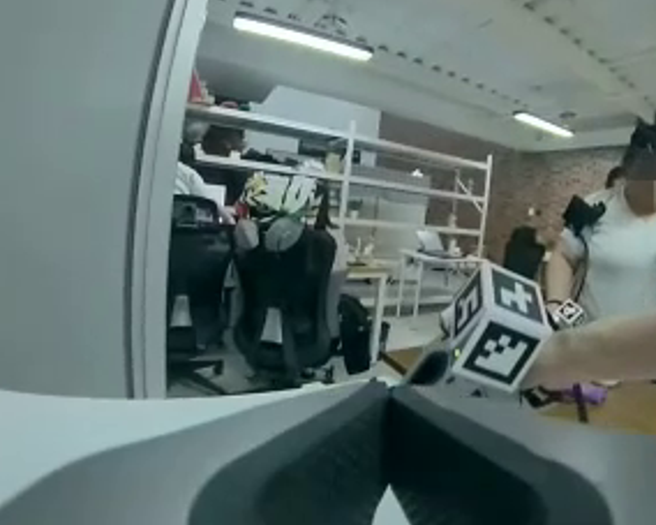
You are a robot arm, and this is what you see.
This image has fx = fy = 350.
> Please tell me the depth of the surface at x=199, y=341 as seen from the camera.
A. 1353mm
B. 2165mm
B
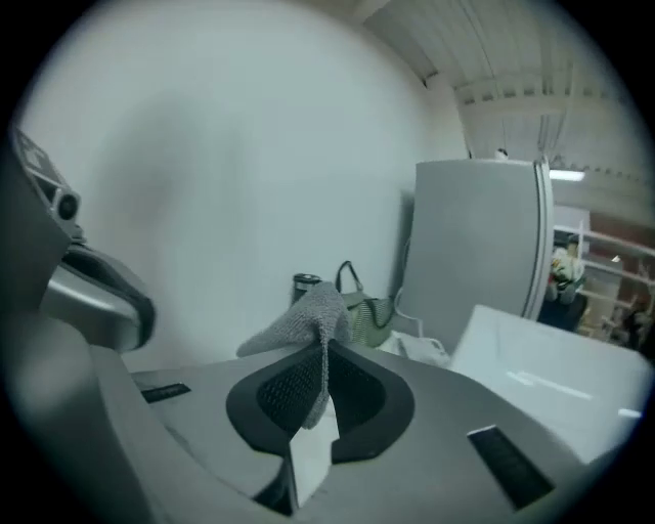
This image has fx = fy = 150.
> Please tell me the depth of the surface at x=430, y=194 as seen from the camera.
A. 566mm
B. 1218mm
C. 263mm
A
